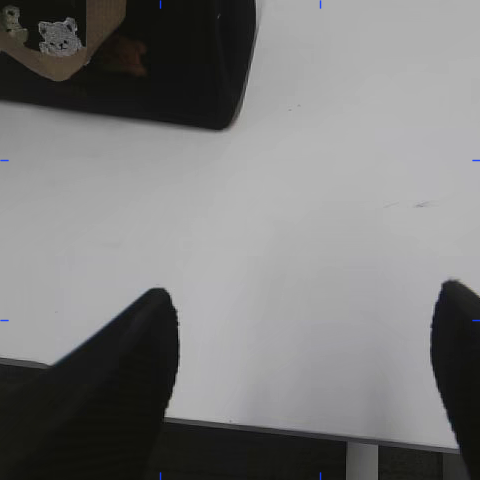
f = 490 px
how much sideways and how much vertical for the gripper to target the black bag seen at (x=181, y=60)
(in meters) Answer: left by 0.086 meters; up by 0.032 meters
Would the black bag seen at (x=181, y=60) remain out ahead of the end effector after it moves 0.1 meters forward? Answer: yes
